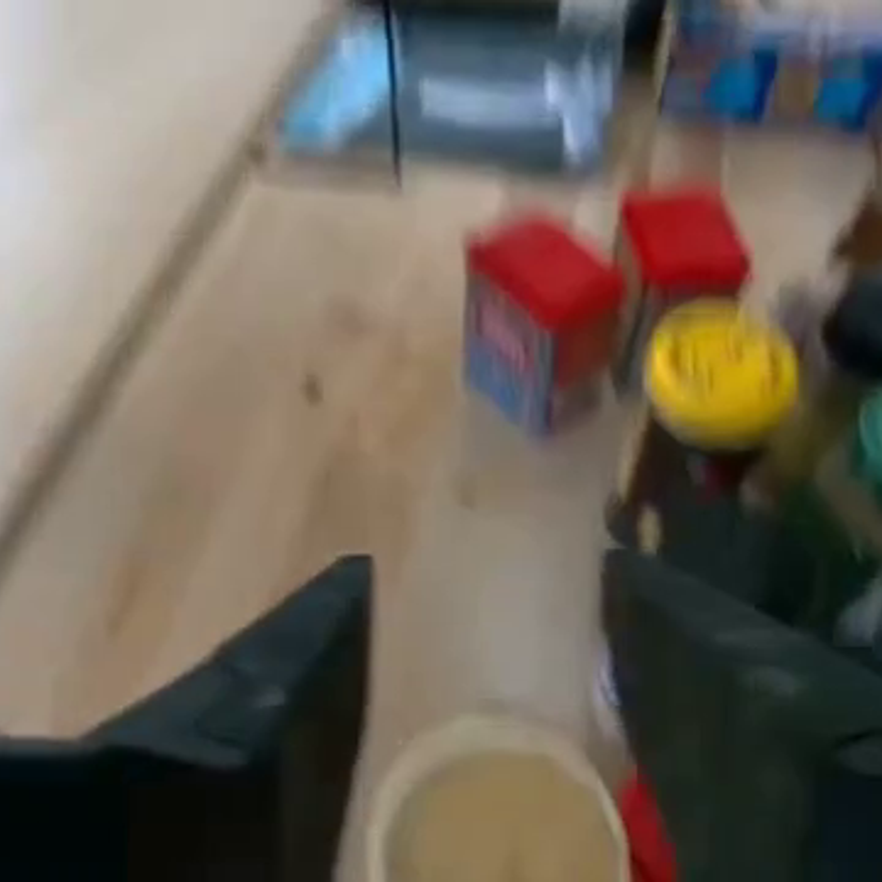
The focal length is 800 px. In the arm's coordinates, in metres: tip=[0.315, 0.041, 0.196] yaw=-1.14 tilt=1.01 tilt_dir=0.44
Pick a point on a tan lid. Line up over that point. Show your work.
Tan lid: at (493, 812)
Going straight down, the gripper lands at: (464, 782)
Error right in the image ~ 0.007 m
Error up in the image ~ -0.007 m
Image right, in the arm's axes = (cos(yaw), sin(yaw)) = (cos(-1.14), sin(-1.14)) = (0.418, -0.909)
Image up, in the arm's axes = (-sin(yaw), cos(yaw)) = (0.909, 0.418)
Move = error right * image right + error up * image up = 0.007 * (0.418, -0.909) + (-0.007) * (0.909, 0.418) = (-0.003, -0.009) m
Goal = tip + move = (0.315, 0.041) + (-0.003, -0.009) = (0.312, 0.032) m
Length of the move = sqrt((-0.003)**2 + (-0.009)**2) = 0.009 m
Lined up before moving (within 0.02 m)? 0.009 < 0.02, so yes
